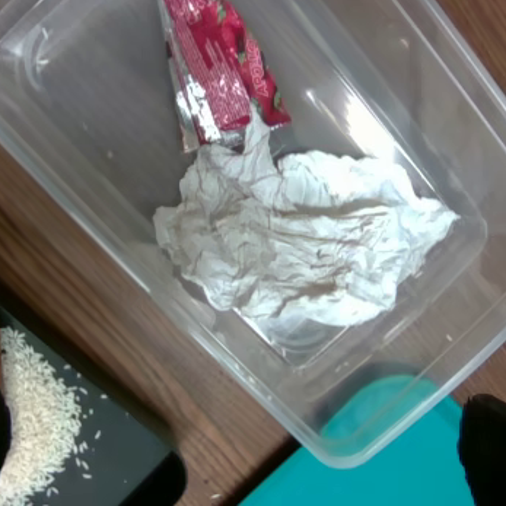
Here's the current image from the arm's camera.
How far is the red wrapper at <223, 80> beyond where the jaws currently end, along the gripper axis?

roughly 21.3 centimeters

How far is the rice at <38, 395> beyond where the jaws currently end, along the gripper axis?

roughly 16.8 centimeters

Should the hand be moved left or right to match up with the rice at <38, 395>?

left

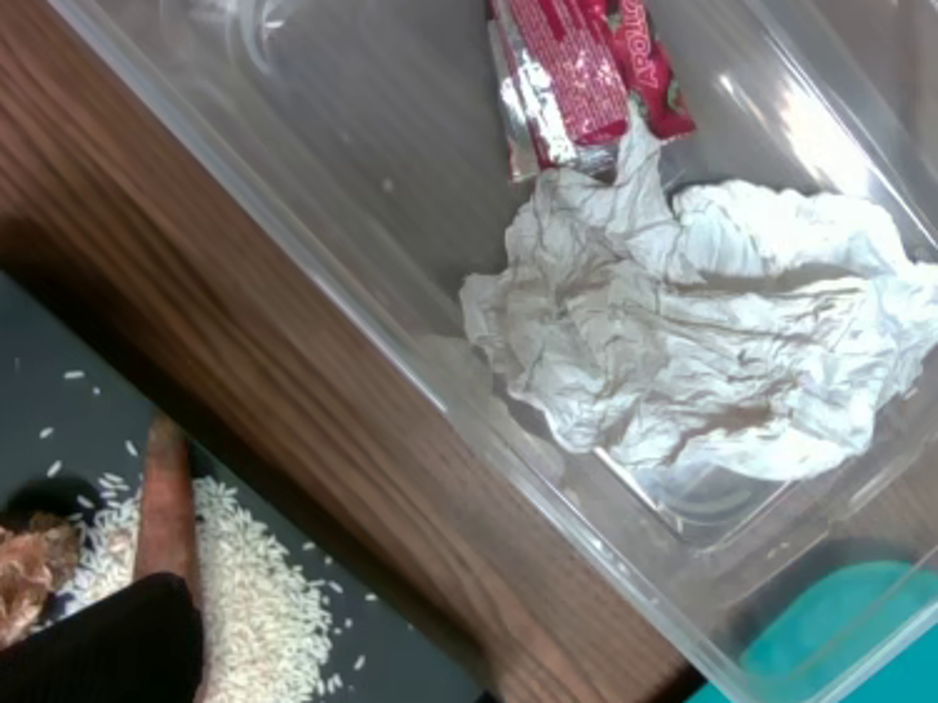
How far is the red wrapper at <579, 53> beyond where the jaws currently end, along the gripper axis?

roughly 21.3 centimeters

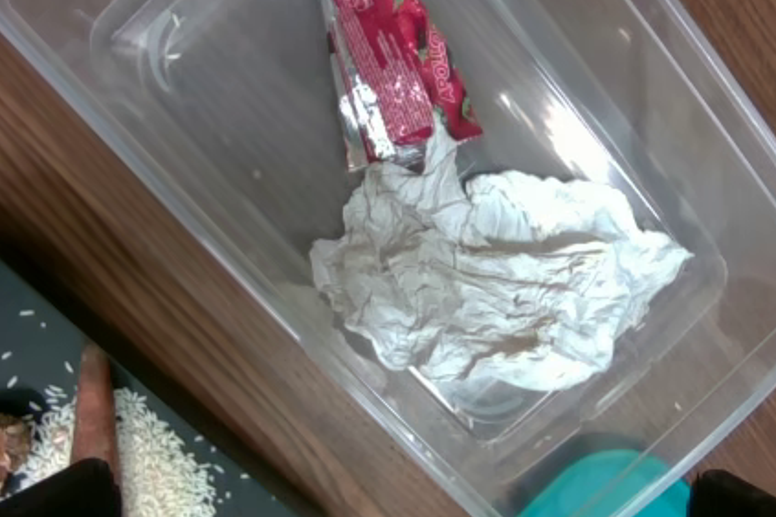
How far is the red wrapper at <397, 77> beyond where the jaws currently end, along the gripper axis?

roughly 21.4 centimeters

